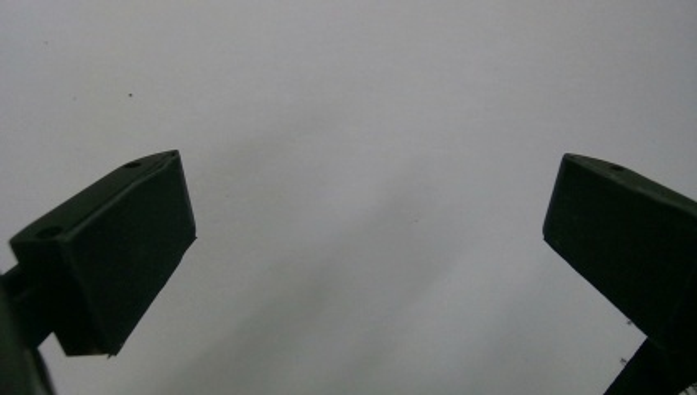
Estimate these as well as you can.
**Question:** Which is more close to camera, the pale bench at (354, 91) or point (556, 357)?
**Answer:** point (556, 357)

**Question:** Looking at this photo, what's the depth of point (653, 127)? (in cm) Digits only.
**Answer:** 21.1

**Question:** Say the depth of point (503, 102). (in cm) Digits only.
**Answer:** 21.1

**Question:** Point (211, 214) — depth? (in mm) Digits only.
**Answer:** 164

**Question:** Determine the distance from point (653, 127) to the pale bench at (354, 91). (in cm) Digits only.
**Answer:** 17.9

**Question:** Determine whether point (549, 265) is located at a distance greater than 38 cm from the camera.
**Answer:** No.

